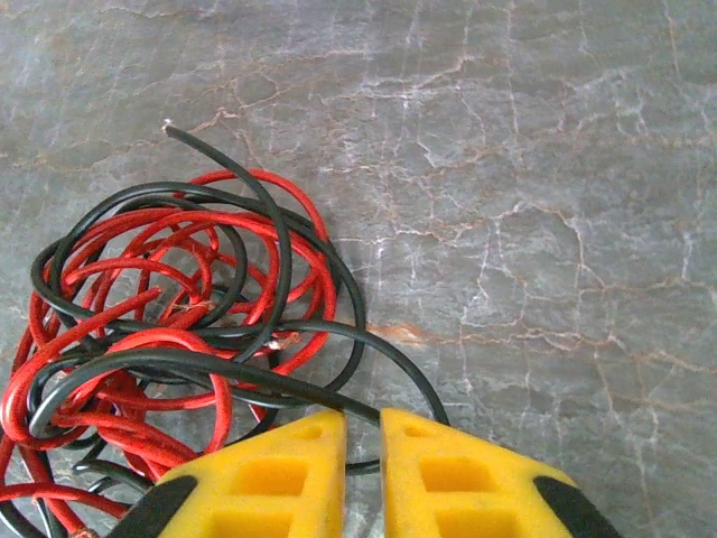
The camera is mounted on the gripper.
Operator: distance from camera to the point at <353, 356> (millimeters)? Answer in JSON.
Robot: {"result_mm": 130}
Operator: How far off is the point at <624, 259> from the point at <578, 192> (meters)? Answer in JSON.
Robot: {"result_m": 0.023}
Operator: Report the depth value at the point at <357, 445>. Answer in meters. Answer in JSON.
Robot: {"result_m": 0.127}
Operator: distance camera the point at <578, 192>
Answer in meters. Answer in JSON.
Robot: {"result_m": 0.123}
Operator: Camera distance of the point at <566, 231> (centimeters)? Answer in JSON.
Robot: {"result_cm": 12.1}
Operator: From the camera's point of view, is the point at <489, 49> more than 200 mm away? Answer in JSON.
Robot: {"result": false}
